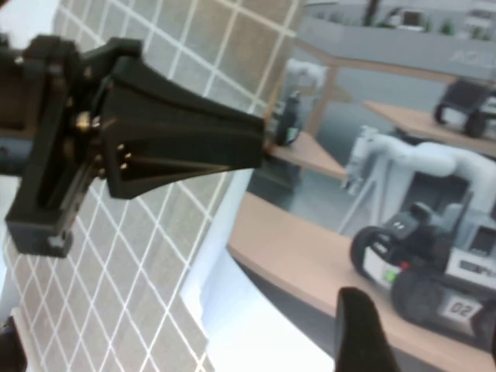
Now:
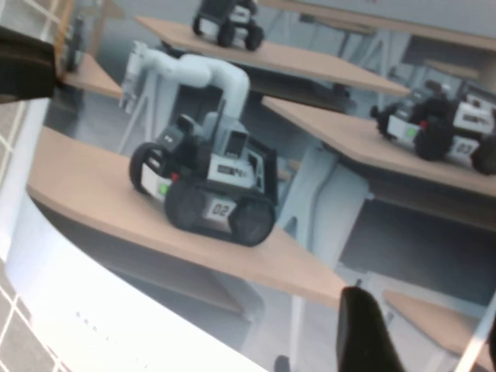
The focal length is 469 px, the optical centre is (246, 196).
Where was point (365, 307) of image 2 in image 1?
on the gripper
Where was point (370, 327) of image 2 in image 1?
on the gripper
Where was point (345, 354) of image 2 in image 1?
on the gripper
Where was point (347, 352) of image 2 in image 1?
on the gripper
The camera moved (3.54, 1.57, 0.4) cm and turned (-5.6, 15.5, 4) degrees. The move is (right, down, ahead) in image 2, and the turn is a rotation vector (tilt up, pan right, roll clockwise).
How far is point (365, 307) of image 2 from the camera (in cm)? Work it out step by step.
Same point in image 1: it moves with the camera, so can't triangulate
Estimated depth ≈ 10.2 cm
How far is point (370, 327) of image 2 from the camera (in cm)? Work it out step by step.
Same point in image 1: it moves with the camera, so can't triangulate
Estimated depth ≈ 9.3 cm
